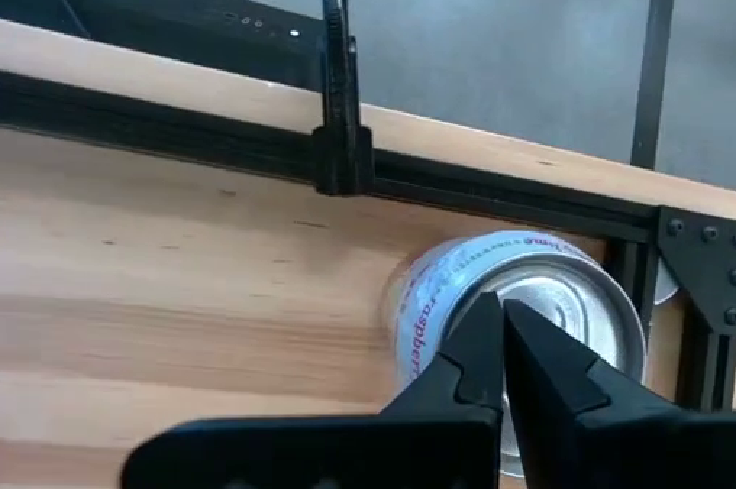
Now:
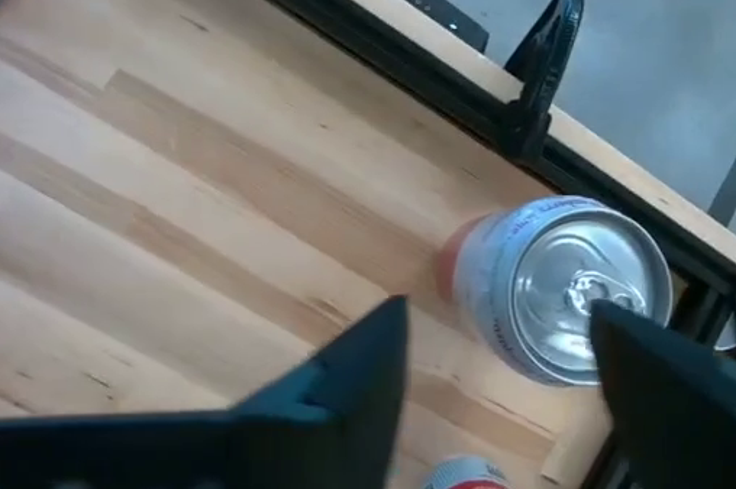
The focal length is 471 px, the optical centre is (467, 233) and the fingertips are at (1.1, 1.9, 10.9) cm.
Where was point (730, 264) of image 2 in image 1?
[639, 206]
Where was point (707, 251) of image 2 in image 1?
[608, 203]
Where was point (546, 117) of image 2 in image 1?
[362, 132]
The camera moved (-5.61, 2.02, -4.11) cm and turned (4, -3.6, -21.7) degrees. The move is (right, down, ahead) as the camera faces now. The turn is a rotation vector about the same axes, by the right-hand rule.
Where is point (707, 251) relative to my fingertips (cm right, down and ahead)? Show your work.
Same point in image 1: (608, 203)
Lens distortion: small
With the camera's turn undone = (608, 203) rotated by (-4, 3.6, 21.7) degrees = (635, 296)
Disparity in x = 635 - 707 = -72 px
Pixels from centre = 635 - 467 = 168 px
Depth = (focal length * move right - pixels from centre * move ahead) / disparity = (471 * (-5.61) - 168 * (-4.11)) / (-72) = (-2642.31 - (-690.48)) / (-72) = -1951.83 / (-72) = 27.1 cm
Right of the camera = (x - centre x) * depth / focal length = (707 - 467) * 27.1 / 471 = 13.8 cm
Down from the camera = (y - centre y) * depth / focal length = (251 - 233) * 27.1 / 471 = 1.0 cm
From the fingertips = (right, down, depth) - fingertips = (13.8, 1.0, 27.1) - (1.1, 1.9, 10.9) = (12.7, -0.9, 16.2) cm
Would closing now pinch that exact spot? no
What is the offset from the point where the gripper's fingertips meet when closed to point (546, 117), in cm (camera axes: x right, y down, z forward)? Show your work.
Same point in image 1: (362, 132)
Lens distortion: small
With the camera's turn undone = (362, 132) rotated by (-4, 3.6, 21.7) degrees = (431, 141)
Disparity in x = 431 - 546 = -115 px
Pixels from centre = 431 - 467 = -36 px
Depth = (focal length * move right - pixels from centre * move ahead) / disparity = (471 * (-5.61) - (-36) * (-4.11)) / (-115) = (-2642.31 - 147.96) / (-115) = -2790.27 / (-115) = 24.3 cm
Right of the camera = (x - centre x) * depth / focal length = (546 - 467) * 24.3 / 471 = 4.1 cm
Down from the camera = (y - centre y) * depth / focal length = (117 - 233) * 24.3 / 471 = -6.0 cm
From the fingertips = (right, down, depth) - fingertips = (4.1, -6.0, 24.3) - (1.1, 1.9, 10.9) = (3.0, -7.9, 13.4) cm
Would closing now pinch that exact spot? no
